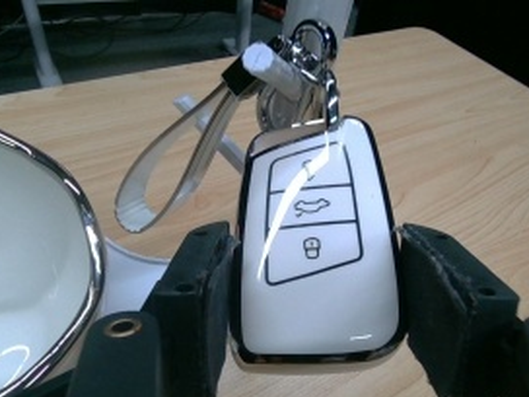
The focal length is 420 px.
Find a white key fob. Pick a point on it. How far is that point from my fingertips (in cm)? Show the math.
Where the fingertips would meet: at (312, 257), depth ~ 11.2 cm
White key fob: at (316, 310), depth ~ 8.7 cm
Forward = object depth - fingertip depth = 8.7 - 11.2 = -2.5 cm
Right of the fingertips ~ -0.2 cm
Down from the fingertips ~ 0.9 cm
Total distance = sqrt(forward**2 + right**2 + down**2) = sqrt((-2.5)**2 + (-0.2)**2 + 0.9**2) = 2.7 cm
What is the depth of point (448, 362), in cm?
7.4
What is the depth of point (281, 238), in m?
0.098
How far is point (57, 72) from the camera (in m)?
1.460
